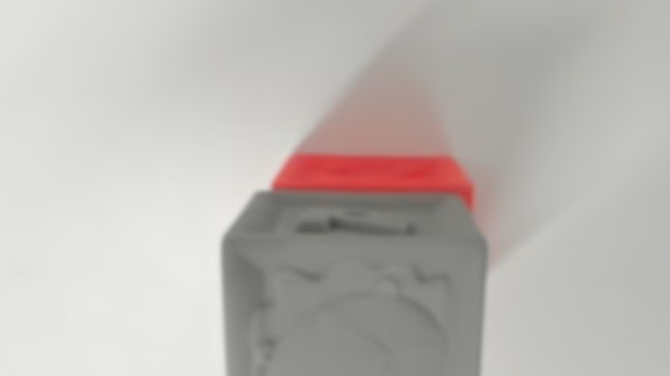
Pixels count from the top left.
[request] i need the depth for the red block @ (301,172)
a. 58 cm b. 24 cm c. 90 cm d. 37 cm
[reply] b
